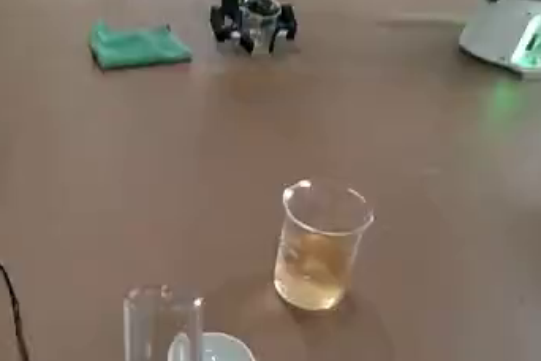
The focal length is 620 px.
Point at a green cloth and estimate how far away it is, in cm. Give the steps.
Location: (121, 49)
Endpoints: (90, 45), (184, 45)
Span in pixels = 184 - 90 = 94 px
True span ≈ 14.4 cm
Depth = focal length * true span / span in pixels = 620 * 14.4 / 94 = 95.0 cm
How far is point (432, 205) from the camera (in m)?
0.70
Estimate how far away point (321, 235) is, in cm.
50.3
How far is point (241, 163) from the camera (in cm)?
74.0
